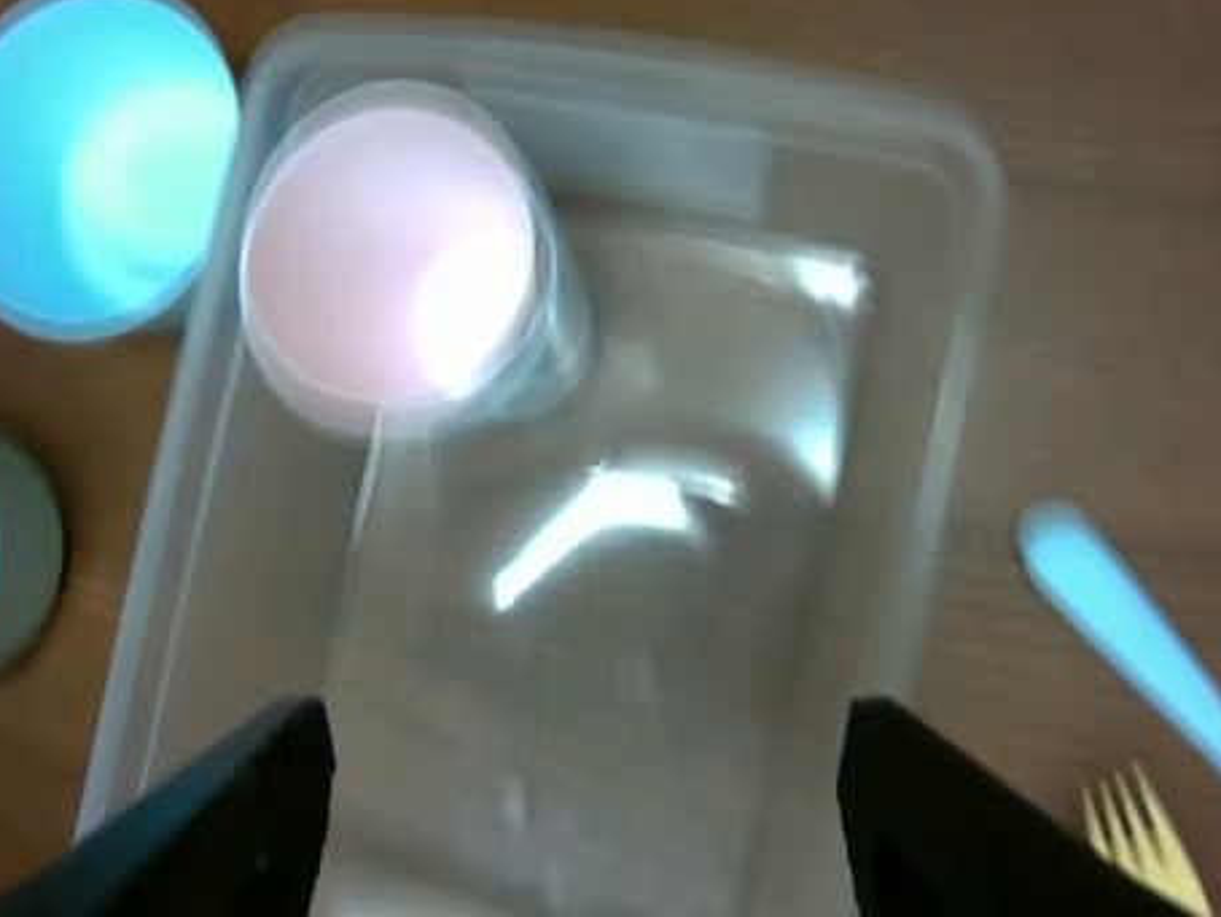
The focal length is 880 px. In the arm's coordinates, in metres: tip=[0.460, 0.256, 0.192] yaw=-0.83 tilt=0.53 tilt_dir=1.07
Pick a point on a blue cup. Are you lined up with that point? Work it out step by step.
Blue cup: pixel (84, 160)
Going straight down, the gripper lands at: (683, 574)
Gap right in the image ≈ -0.233 m
Gap up in the image ≈ 0.157 m
Image right, in the arm's axes = (cos(yaw), sin(yaw)) = (cos(-0.83), sin(-0.83)) = (0.675, -0.738)
Image up, in the arm's axes = (-sin(yaw), cos(yaw)) = (0.738, 0.675)
Move = gap right × image right + gap up × image up = -0.233 × (0.675, -0.738) + 0.157 × (0.738, 0.675) = (-0.041, 0.278) m
Goal = tip + move = (0.460, 0.256) + (-0.041, 0.278) = (0.419, 0.534) m
Distance to move = √((-0.041)² + 0.278²) = 0.281 m
Lined up (within 0.02 m)? 0.281 ≥ 0.02, so no
